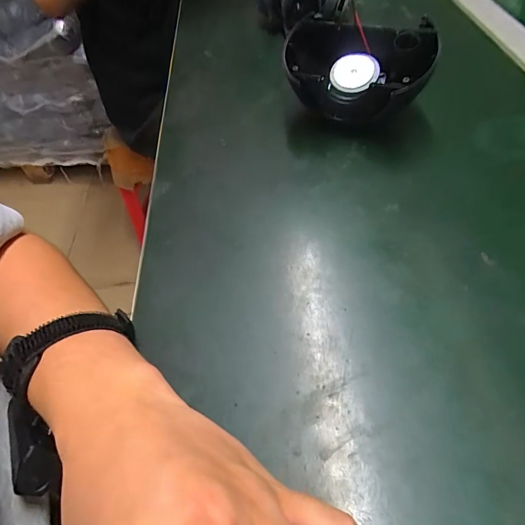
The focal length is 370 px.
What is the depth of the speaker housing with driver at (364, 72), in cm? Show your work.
Endpoints: (282, 59), (437, 59)
Real size ≈ 14.2 cm
Apparent size = 437 - 282 = 155 px
Distance = focal length · real size / apparent size = 370 · 14.2 / 155 = 33.9 cm
